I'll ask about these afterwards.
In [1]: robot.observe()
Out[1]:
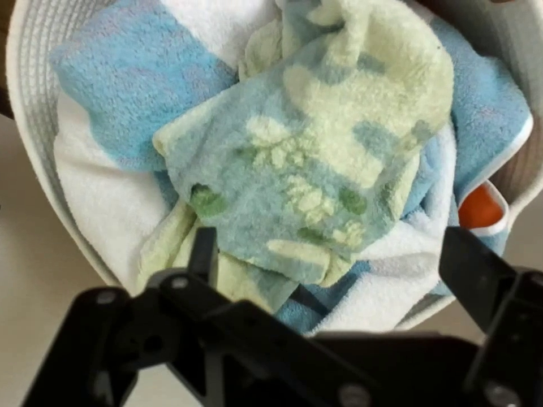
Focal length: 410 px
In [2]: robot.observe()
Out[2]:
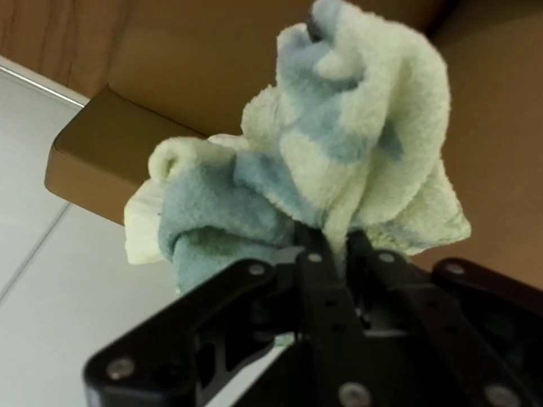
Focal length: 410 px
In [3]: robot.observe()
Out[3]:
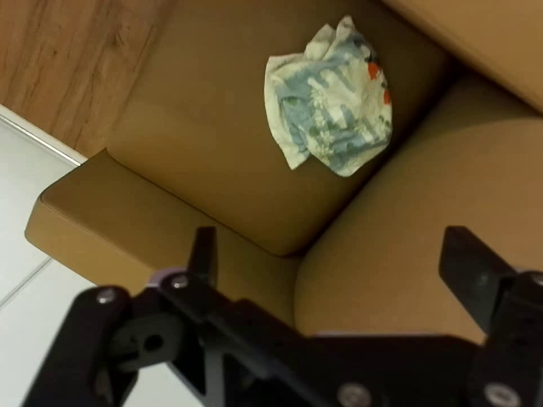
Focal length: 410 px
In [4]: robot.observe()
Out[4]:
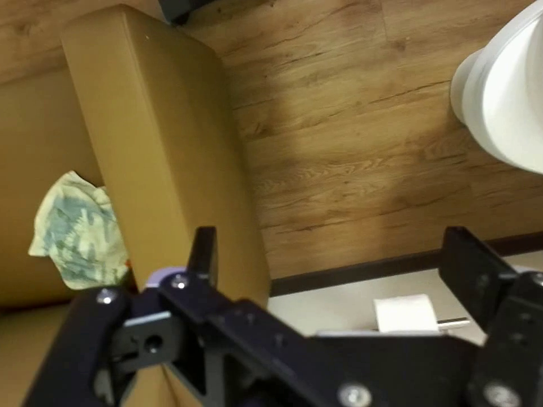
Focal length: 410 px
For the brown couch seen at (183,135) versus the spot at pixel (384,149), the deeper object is the spot at pixel (384,149).
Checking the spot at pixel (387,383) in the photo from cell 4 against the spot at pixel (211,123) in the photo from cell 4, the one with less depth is the spot at pixel (387,383) in the photo from cell 4.
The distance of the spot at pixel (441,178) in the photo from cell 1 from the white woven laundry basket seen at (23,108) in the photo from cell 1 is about 33.3 centimeters.
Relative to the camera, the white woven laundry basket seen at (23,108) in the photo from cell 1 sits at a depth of 31.3 centimeters.
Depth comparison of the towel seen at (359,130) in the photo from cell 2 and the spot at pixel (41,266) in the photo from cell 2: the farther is the spot at pixel (41,266) in the photo from cell 2.
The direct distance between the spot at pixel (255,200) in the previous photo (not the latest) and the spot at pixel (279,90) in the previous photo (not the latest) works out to 25.1 centimeters.
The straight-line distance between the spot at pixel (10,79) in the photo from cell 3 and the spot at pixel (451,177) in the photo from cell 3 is 133.4 centimeters.
